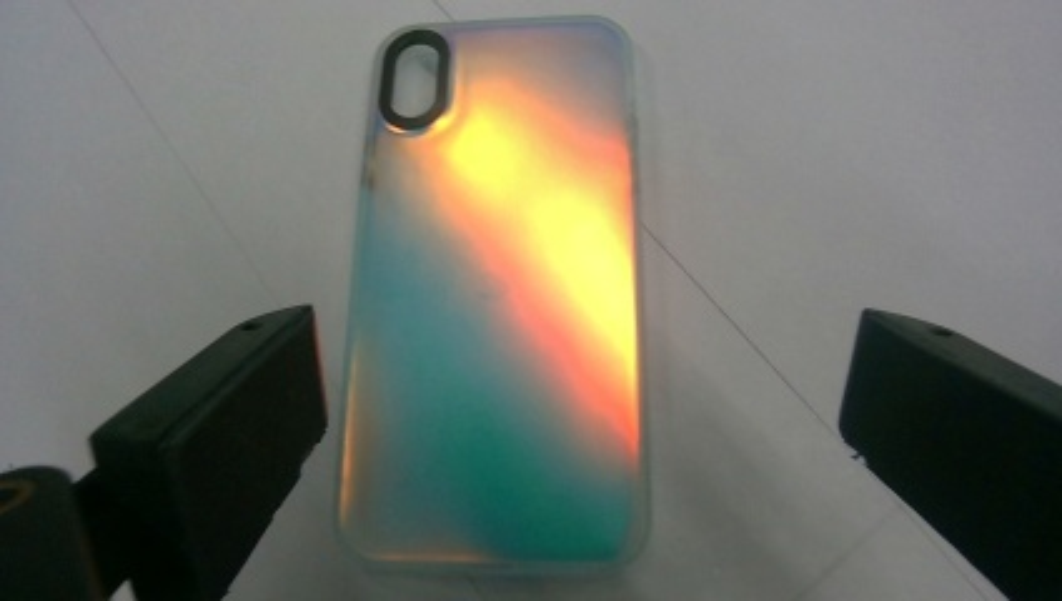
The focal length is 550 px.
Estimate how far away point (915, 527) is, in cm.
12.6
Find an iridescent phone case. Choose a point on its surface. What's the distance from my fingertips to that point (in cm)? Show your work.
Where the fingertips would meet: pixel (572, 342), depth ≈ 11.2 cm
Iridescent phone case: pixel (492, 467), depth ≈ 13.4 cm
Forward = object depth - fingertip depth = 13.4 - 11.2 = 2.2 cm
Right of the fingertips ≈ -1.8 cm
Down from the fingertips ≈ 3.3 cm
Straight-line distance = √(forward² + right² + down²) = √(2.2² + (-1.8)² + 3.3²) = 4.4 cm
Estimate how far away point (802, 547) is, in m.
0.126
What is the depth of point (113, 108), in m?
0.165
